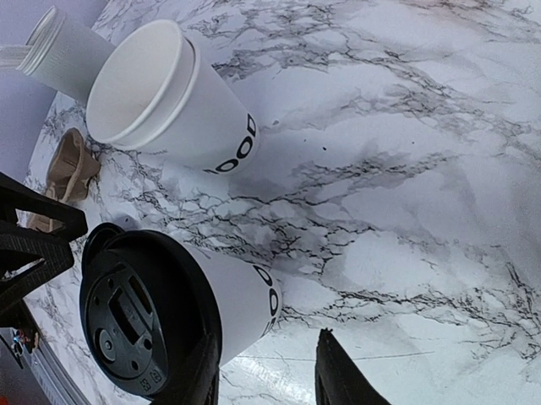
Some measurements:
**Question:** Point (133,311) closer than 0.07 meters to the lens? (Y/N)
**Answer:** N

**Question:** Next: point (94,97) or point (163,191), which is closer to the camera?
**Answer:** Between point (163,191) and point (94,97), the nearer to the camera turns out to be point (94,97).

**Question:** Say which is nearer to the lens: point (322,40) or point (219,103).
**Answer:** Between point (322,40) and point (219,103), the one that comes first in depth is point (219,103).

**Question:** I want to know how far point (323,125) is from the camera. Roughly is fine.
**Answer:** From the lens, point (323,125) is about 0.23 meters away.

